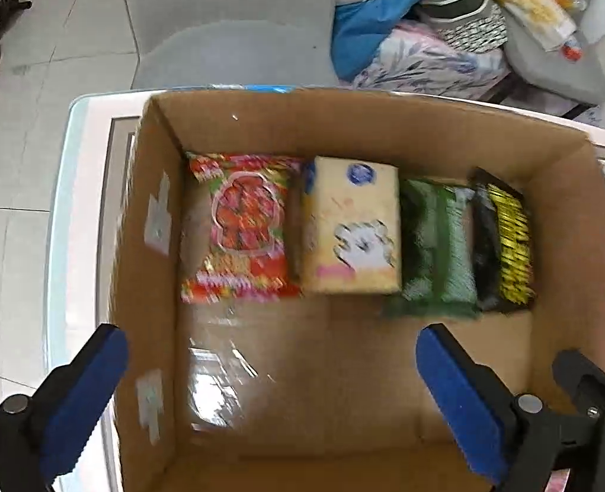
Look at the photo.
Question: Under 600 millimetres from the camera, the bear? Reply YES or NO.
Answer: YES

Question: Compute the depth of the surface at (x=442, y=174) in camera coordinates.
Answer: 281 millimetres

Question: Locate the open cardboard box with one point.
Answer: (x=155, y=269)

Question: The black-and-yellow wipes pack is how far from the camera?
Answer: 256 millimetres

